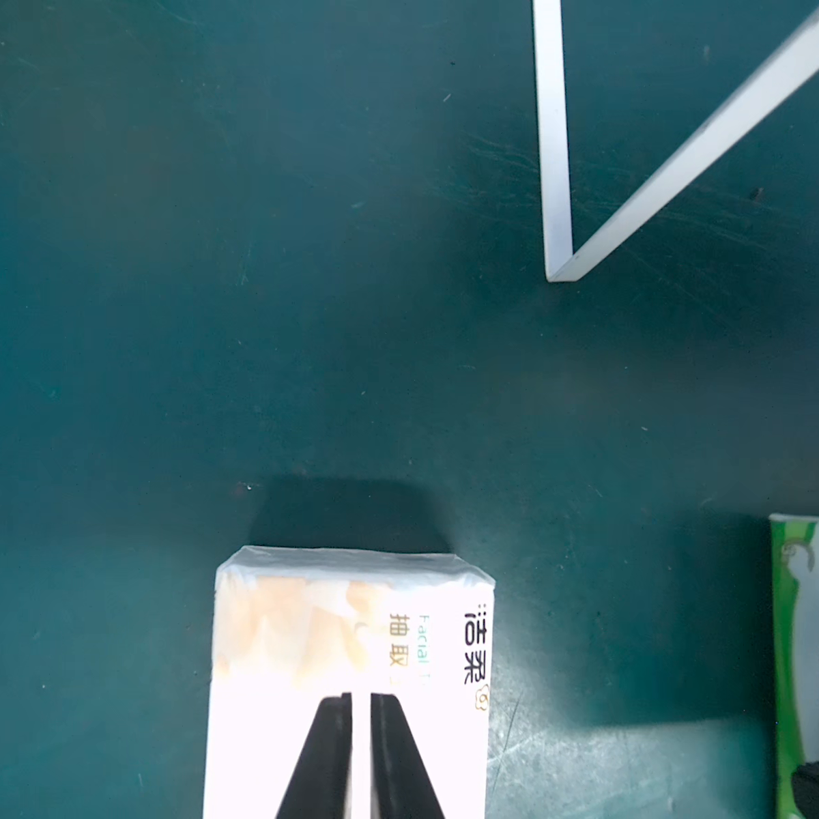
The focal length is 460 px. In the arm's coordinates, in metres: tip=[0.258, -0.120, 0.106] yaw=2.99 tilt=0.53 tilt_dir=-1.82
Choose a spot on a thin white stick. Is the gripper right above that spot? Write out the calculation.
Thin white stick: pixel (761, 100)
Going straight down, the gripper lands at: (354, 623)
Gap right in the image ≈ 0.083 m
Gap up in the image ≈ 0.114 m
Image right, in the arm's axes = (cos(yaw), sin(yaw)) = (cos(2.99), sin(2.99)) = (-0.989, 0.151)
Image up, in the arm's axes = (-sin(yaw), cos(yaw)) = (-0.151, -0.989)
Move = gap right · image right + gap up · image up = 0.083 · (-0.989, 0.151) + 0.114 · (-0.151, -0.989) = (-0.099, -0.100) m
New position = tip + move = (0.258, -0.120) + (-0.099, -0.100) = (0.159, -0.220) m
Distance to move = √((-0.099)² + (-0.100)²) = 0.141 m
Lined up (within 0.02 m)? 0.141 ≥ 0.02, so no
